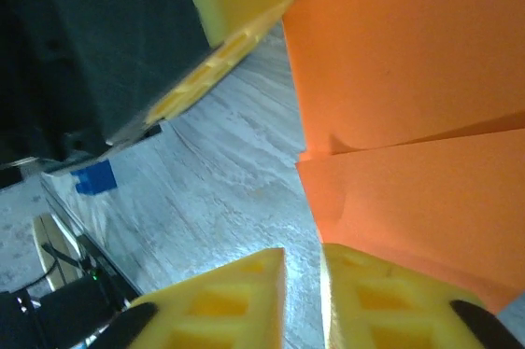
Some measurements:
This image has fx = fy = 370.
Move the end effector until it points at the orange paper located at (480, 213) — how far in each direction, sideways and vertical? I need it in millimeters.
Right 45 mm / up 12 mm
